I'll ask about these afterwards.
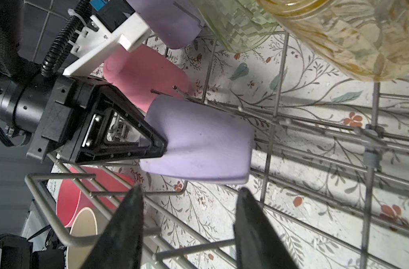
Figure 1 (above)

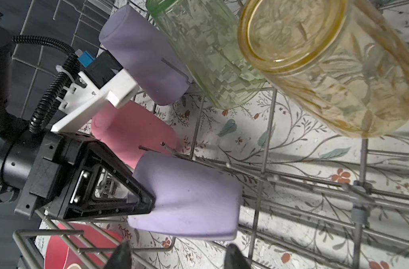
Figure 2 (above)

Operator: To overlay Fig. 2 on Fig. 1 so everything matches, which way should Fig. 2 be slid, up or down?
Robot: up
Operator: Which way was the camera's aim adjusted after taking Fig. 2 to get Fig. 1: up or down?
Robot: down
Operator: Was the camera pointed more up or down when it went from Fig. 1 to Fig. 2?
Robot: up
